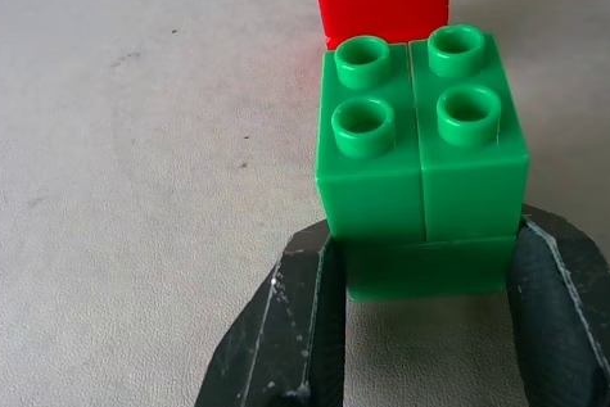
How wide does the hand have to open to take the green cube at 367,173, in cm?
The width across the green cube at 367,173 works out to 1.6 centimetres.
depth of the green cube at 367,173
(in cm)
In camera coordinates, the green cube at 367,173 has a depth of 7.9 centimetres.
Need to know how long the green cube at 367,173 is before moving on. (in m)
A ruler laid along the green cube at 367,173 would read about 0.039 metres.
